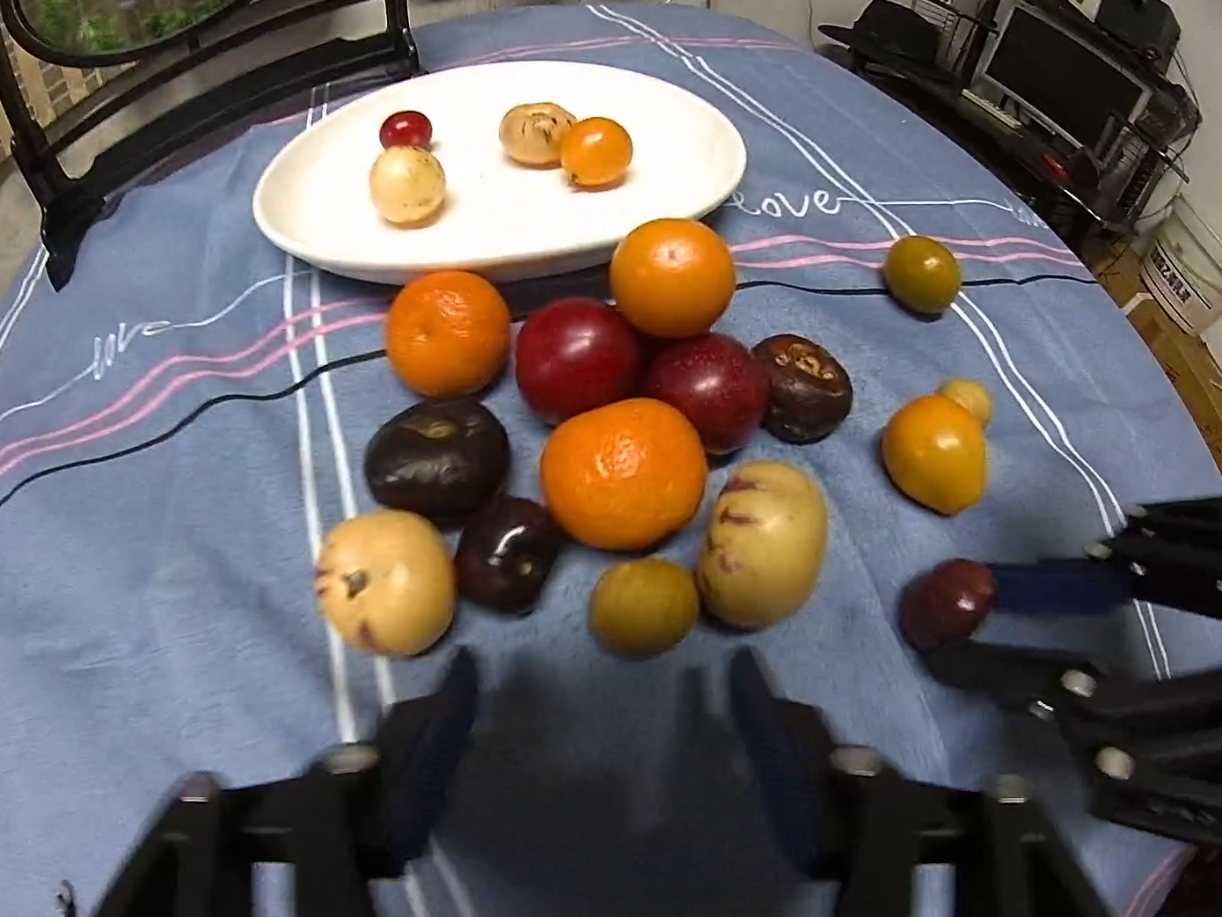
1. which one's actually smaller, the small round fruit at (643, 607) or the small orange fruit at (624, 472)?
The small round fruit.
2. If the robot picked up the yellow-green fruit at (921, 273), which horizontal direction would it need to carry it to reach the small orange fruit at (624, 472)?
Left.
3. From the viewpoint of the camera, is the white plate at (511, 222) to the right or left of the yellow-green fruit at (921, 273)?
Left.
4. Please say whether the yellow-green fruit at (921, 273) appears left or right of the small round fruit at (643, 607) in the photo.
Right.
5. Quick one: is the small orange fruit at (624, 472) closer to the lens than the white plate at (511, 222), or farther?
Closer.
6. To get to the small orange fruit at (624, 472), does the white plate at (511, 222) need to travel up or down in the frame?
Down.
